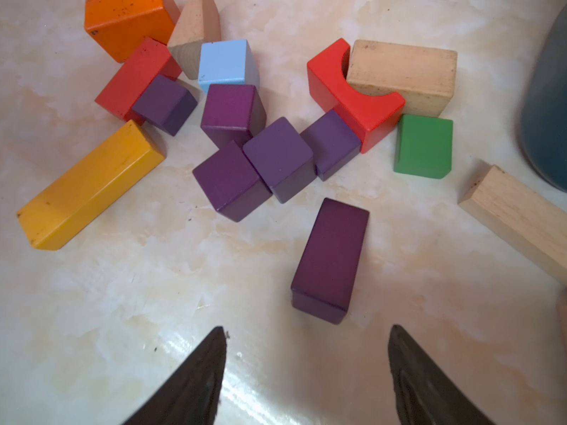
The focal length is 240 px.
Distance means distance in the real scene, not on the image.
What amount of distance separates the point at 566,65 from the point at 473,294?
0.114 meters

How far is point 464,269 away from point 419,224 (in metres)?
0.033

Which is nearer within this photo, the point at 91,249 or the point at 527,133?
the point at 527,133

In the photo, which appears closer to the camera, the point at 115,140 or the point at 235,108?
the point at 235,108

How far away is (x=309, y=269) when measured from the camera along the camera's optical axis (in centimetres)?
12.5

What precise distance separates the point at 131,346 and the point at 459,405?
0.539 ft

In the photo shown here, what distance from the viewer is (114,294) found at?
160 mm

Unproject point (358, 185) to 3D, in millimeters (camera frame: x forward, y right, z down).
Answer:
(149, 49, -16)

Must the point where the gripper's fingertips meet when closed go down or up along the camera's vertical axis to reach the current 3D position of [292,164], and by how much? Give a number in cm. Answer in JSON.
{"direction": "up", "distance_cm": 7.2}

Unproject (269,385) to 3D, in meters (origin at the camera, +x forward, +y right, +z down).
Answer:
(0.133, -0.006, 0.087)

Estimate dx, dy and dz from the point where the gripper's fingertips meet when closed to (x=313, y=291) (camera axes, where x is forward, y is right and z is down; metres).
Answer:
(0.023, 0.006, -0.011)

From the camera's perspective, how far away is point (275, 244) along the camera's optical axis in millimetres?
150

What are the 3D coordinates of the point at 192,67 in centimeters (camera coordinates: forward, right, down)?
(17.8, -6.5, -9.9)

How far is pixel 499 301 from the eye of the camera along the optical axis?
121 millimetres

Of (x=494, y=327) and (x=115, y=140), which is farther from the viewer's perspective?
(x=115, y=140)

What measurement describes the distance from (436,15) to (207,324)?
26.0cm

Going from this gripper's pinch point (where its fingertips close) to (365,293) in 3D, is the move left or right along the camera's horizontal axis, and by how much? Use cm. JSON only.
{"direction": "right", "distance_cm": 3.8}

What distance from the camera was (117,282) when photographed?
0.531 feet

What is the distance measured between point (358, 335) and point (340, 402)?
0.032 meters

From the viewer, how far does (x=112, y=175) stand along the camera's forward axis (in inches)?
6.42

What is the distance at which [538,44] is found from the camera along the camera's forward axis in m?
0.148

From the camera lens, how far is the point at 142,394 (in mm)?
144

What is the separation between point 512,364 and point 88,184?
0.263 metres

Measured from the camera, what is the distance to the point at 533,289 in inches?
4.67

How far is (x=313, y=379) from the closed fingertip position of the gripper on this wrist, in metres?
0.049
